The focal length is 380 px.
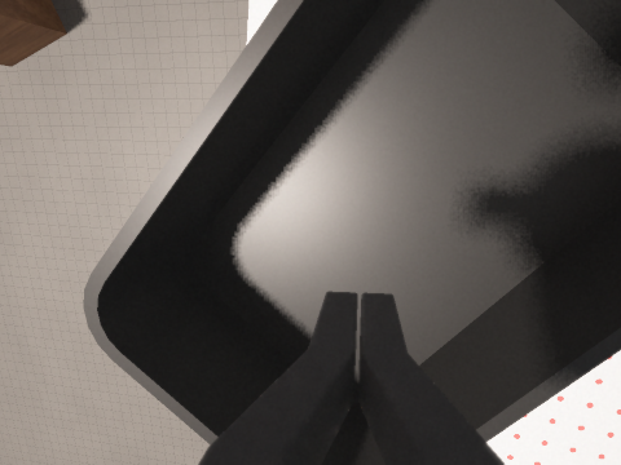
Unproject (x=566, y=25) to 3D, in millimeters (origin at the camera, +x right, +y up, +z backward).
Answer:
(132, 107, -181)

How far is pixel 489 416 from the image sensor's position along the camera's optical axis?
0.523 ft

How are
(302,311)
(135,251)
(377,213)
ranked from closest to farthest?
(135,251) → (377,213) → (302,311)

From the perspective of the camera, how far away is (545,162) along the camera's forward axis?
0.654 feet

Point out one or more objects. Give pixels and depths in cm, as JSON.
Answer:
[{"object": "bin", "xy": [444, 198], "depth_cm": 22.0}]

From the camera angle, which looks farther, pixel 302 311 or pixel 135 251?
pixel 302 311

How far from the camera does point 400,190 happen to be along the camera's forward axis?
0.741 ft

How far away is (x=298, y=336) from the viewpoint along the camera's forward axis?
27.2 cm

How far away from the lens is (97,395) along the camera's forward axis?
34.4 cm

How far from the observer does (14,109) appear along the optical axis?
29.1 centimetres

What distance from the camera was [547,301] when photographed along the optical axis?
0.183 meters

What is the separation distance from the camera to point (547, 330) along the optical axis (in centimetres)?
16.7

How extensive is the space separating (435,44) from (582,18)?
0.072 meters

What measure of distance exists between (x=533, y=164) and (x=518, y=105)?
34 mm

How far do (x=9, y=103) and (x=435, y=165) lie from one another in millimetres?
298

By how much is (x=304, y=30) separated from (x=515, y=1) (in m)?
0.118

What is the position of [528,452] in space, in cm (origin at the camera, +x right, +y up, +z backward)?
(15.3, -15.5, -24.9)

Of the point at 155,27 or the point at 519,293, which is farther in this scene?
the point at 155,27
